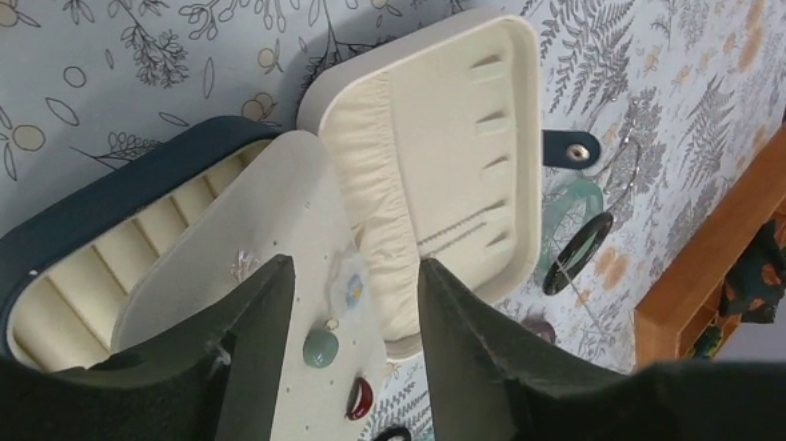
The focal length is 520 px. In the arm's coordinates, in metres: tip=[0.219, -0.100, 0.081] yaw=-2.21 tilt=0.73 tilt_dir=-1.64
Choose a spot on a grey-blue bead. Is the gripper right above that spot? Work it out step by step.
Grey-blue bead: at (322, 344)
Spot straight below the gripper: (295, 226)
Error right in the picture ~ 0.004 m
Error up in the picture ~ -0.048 m
Picture right, in the arm's axes = (cos(yaw), sin(yaw)) = (cos(-2.21), sin(-2.21)) = (-0.597, -0.803)
Picture up, in the arm's axes = (-sin(yaw), cos(yaw)) = (0.803, -0.597)
Move = error right * picture right + error up * picture up = 0.004 * (-0.597, -0.803) + (-0.048) * (0.803, -0.597) = (-0.041, 0.025) m
Target = tip + move = (0.219, -0.100) + (-0.041, 0.025) = (0.178, -0.075) m
Distance to move = sqrt((-0.041)**2 + 0.025**2) = 0.048 m
Lined up (within 0.02 m)? 0.048 >= 0.02, so no
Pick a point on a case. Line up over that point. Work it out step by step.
Case: at (426, 121)
Spot straight below the gripper: (295, 226)
Error right in the picture ~ 0.079 m
Error up in the picture ~ 0.013 m
Picture right, in the arm's axes = (cos(yaw), sin(yaw)) = (cos(-2.21), sin(-2.21)) = (-0.597, -0.803)
Picture up, in the arm's axes = (-sin(yaw), cos(yaw)) = (0.803, -0.597)
Move = error right * picture right + error up * picture up = 0.079 * (-0.597, -0.803) + 0.013 * (0.803, -0.597) = (-0.037, -0.071) m
Target = tip + move = (0.219, -0.100) + (-0.037, -0.071) = (0.182, -0.171) m
Distance to move = sqrt((-0.037)**2 + (-0.071)**2) = 0.080 m
Lined up to begin with (within 0.02 m)? 0.080 >= 0.02, so no
